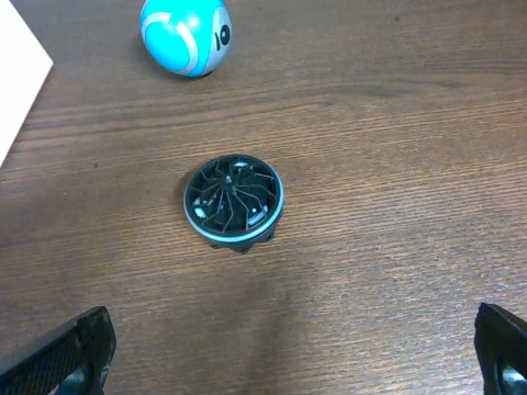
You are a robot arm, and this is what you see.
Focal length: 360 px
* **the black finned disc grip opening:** 5.3 centimetres
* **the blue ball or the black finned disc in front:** the black finned disc
